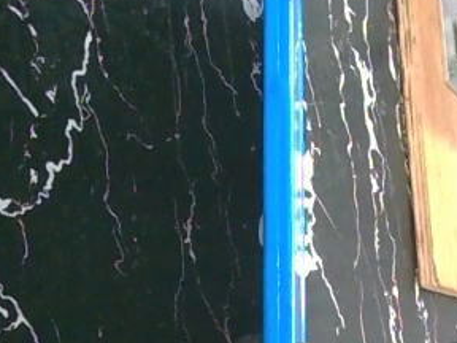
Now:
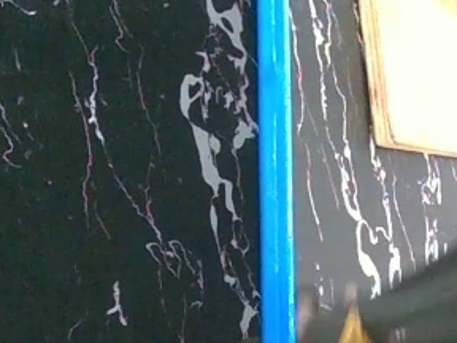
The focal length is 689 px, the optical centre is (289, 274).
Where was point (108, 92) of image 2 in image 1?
[202, 218]
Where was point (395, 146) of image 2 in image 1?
[437, 290]
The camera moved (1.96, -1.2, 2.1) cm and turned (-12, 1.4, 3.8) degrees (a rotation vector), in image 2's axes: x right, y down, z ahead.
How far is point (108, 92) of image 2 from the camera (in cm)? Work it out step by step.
In image 1: (202, 218)
Lens distortion: small
With the camera's turn undone = (202, 218) rotated by (12, -1.4, -3.8) degrees = (172, 74)
Disparity in x = 172 − 108 = 64 px
Pixels from centre = 172 − 289 = -117 px
Depth = (focal length × move right − pixels from centre × move ahead) ÷ disparity = (689 × 1.96 − (-117) × 2.1) ÷ 64 = (1350.44 − (-245.7)) ÷ 64 = 1596.14 ÷ 64 = 24.9 cm
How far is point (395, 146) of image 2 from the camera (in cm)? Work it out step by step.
In image 1: (437, 290)
Lens distortion: small
With the camera's turn undone = (437, 290) rotated by (12, -1.4, -3.8) degrees = (418, 135)
Disparity in x = 418 − 395 = 23 px
Pixels from centre = 418 − 289 = 129 px
Depth = (focal length × move right − pixels from centre × move ahead) ÷ disparity = (689 × 1.96 − 129 × 2.1) ÷ 23 = (1350.44 − 270.9) ÷ 23 = 1079.54 ÷ 23 = 46.9 cm
